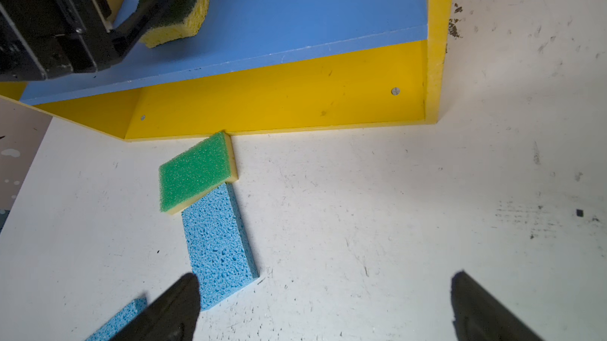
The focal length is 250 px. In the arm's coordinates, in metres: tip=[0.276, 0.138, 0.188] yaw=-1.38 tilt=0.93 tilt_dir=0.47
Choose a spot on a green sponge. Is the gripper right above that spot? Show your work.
Green sponge: at (204, 166)
Going straight down, the gripper lands at: (385, 267)
Error right in the image: about -0.228 m
Error up in the image: about 0.115 m
Image right, in the arm's axes = (cos(yaw), sin(yaw)) = (cos(-1.38), sin(-1.38)) = (0.190, -0.982)
Image up, in the arm's axes = (-sin(yaw), cos(yaw)) = (0.982, 0.190)
Move = error right * image right + error up * image up = -0.228 * (0.190, -0.982) + 0.115 * (0.982, 0.190) = (0.070, 0.246) m
New position = tip + move = (0.276, 0.138) + (0.070, 0.246) = (0.346, 0.384) m
Length of the move = sqrt(0.070^2 + 0.246^2) = 0.256 m
Lined up (within 0.02 m)? 0.256 >= 0.02, so no
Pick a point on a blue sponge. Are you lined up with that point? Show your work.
Blue sponge: at (219, 251)
Going straight down, the gripper lands at: (385, 267)
Error right in the image: about -0.191 m
Error up in the image: about 0.015 m
Image right, in the arm's axes = (cos(yaw), sin(yaw)) = (cos(-1.38), sin(-1.38)) = (0.190, -0.982)
Image up, in the arm's axes = (-sin(yaw), cos(yaw)) = (0.982, 0.190)
Move = error right * image right + error up * image up = -0.191 * (0.190, -0.982) + 0.015 * (0.982, 0.190) = (-0.022, 0.190) m
New position = tip + move = (0.276, 0.138) + (-0.022, 0.190) = (0.254, 0.328) m
Length of the move = sqrt((-0.022)^2 + 0.190^2) = 0.191 m
Lined up (within 0.02 m)? 0.191 >= 0.02, so no
